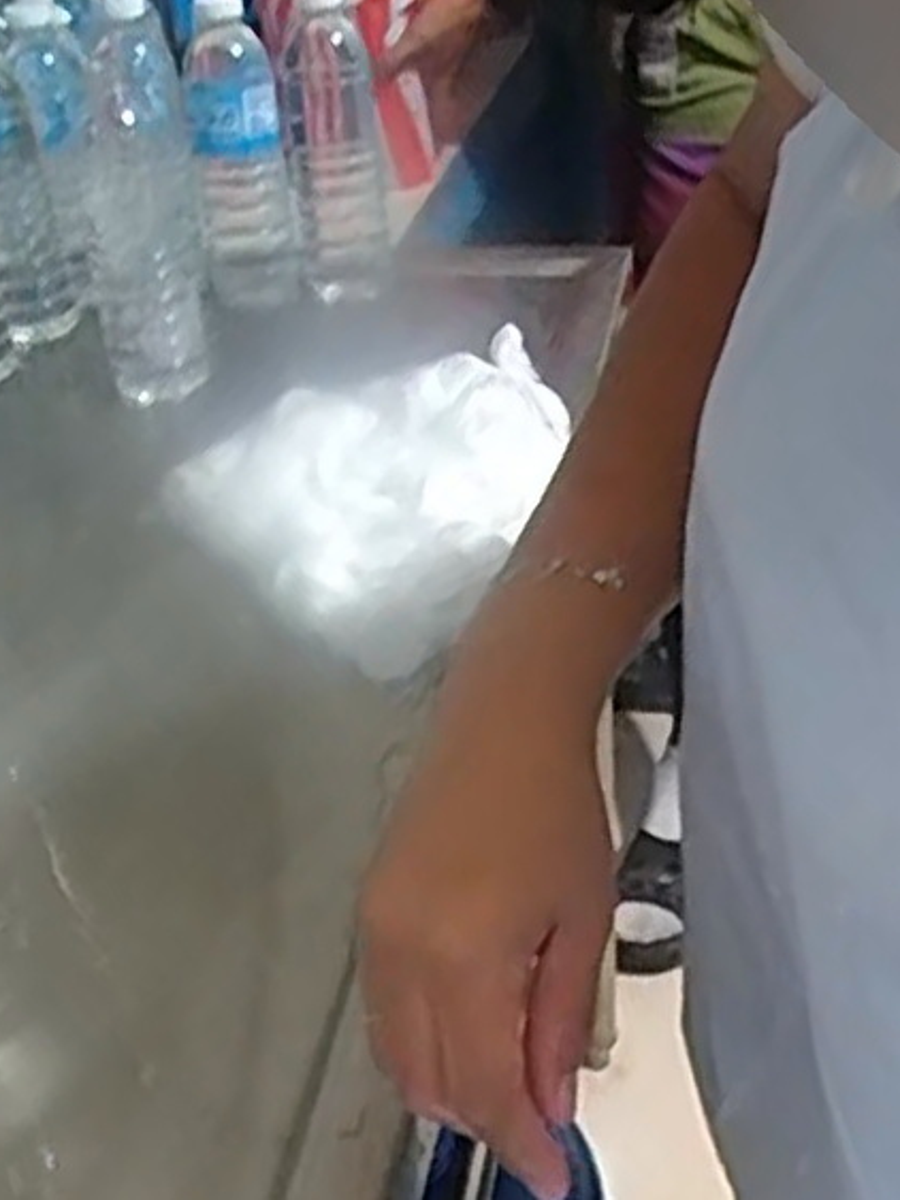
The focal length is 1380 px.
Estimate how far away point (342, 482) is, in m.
0.69
